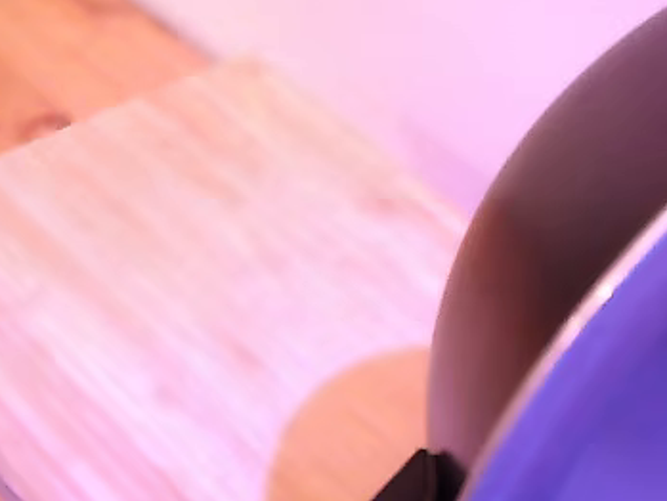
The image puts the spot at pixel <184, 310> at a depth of 0.44 m.
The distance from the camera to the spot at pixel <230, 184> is 0.51 m.
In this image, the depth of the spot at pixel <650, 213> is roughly 0.08 m.
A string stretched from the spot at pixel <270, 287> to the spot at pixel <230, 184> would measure 0.08 m.
